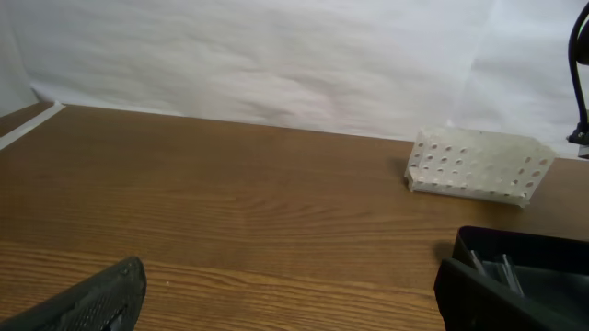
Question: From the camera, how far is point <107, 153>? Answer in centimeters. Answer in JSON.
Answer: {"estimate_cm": 49}

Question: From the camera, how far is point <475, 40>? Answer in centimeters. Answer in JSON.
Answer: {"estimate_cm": 53}

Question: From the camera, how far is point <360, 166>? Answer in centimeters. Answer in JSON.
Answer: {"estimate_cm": 52}

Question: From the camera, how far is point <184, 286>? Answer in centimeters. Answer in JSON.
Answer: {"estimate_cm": 29}

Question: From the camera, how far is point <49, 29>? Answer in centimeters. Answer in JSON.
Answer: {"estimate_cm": 57}

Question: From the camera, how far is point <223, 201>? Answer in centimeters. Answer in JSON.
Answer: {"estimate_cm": 41}

